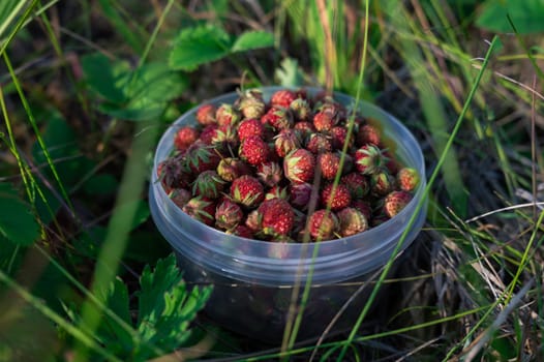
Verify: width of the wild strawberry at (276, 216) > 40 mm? No.
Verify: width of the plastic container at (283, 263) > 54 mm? Yes.
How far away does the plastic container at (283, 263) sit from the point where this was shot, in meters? 0.354 m.
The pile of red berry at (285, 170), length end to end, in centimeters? 11.4 cm.
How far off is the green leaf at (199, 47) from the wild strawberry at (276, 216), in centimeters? 15.2 cm.
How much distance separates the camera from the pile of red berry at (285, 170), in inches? 14.7 in.
